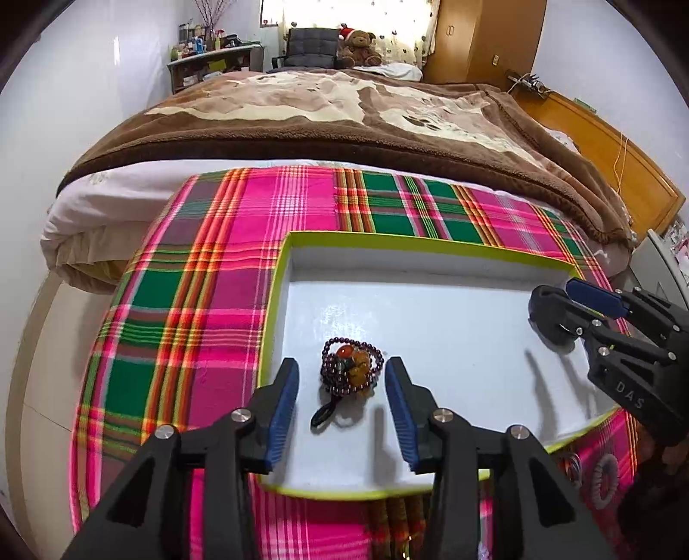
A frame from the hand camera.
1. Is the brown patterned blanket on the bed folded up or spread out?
Spread out
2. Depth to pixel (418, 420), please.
roughly 76mm
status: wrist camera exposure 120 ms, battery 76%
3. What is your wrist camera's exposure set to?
My wrist camera's exposure is set to 120 ms.
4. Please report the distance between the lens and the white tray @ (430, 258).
roughly 188mm
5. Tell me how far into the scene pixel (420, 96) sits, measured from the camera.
roughly 963mm
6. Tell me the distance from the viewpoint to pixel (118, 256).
roughly 383mm
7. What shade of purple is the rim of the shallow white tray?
Green
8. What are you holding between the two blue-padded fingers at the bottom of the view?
I'm not holding anything between those fingers.
